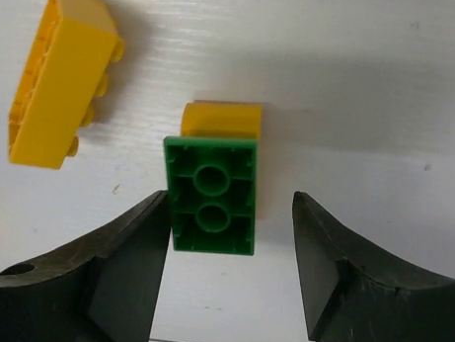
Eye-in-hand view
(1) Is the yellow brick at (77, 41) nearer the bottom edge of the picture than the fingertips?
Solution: no
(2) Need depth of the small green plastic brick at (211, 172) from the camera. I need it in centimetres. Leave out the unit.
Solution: 14.1
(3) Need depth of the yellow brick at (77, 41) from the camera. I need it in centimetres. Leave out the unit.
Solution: 12.8
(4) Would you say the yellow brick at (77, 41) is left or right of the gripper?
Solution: left
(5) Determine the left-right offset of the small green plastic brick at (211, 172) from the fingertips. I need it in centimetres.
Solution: left: 0.6
